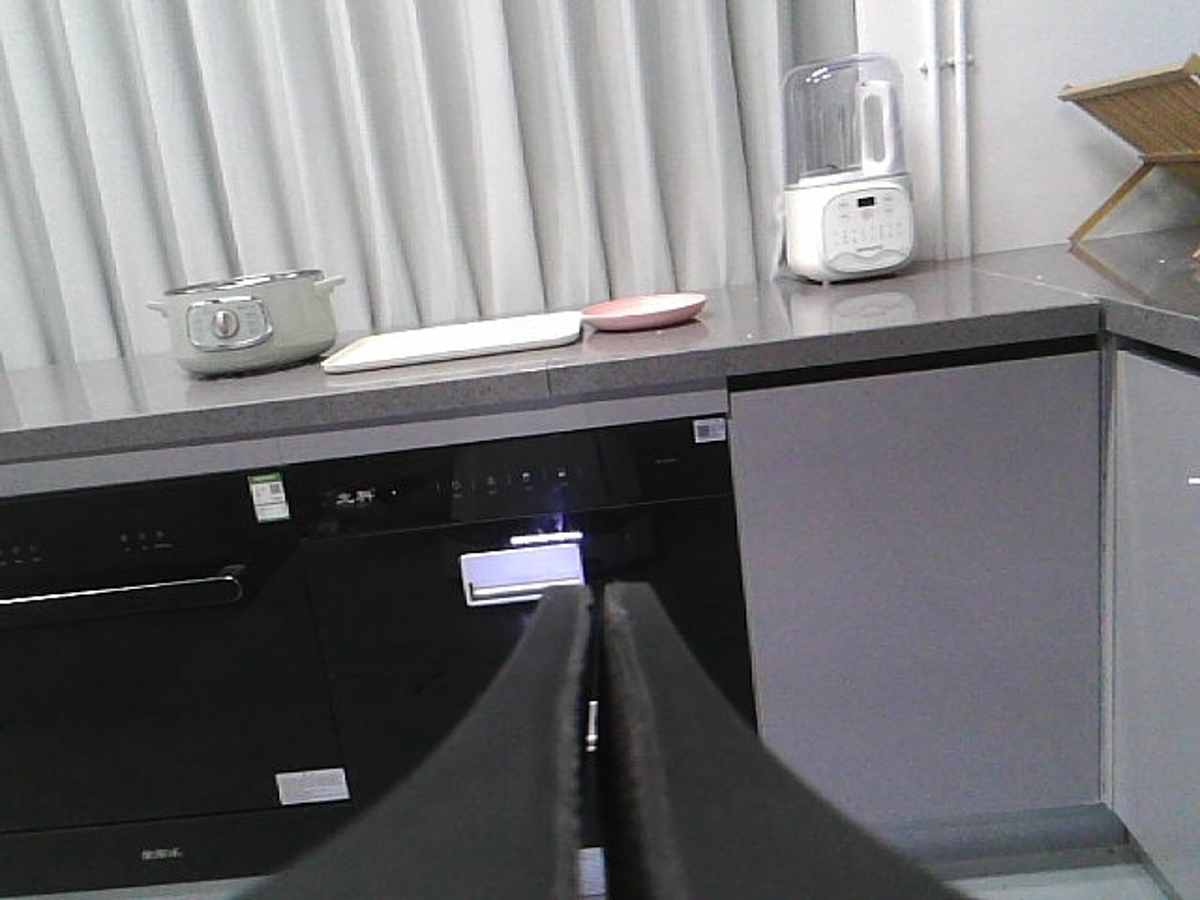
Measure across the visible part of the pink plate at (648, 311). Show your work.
Actual span ≈ 18.1 cm
Edge pixels: (582, 318), (701, 306)
Apparent span = √((701 − 582)² + (318 − 306)²) = 120 px
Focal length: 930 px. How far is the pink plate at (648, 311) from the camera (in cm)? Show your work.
Depth = focal length × actual span / apparent span = 930 × 18.1 / 120 = 140.3 cm
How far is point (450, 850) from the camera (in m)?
0.063
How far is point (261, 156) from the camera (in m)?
1.774
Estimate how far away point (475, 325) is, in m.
1.601
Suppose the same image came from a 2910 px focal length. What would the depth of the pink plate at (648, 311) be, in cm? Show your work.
Depth = focal length × actual span / apparent span = 2910 × 18.1 / 120 = 438.9 cm
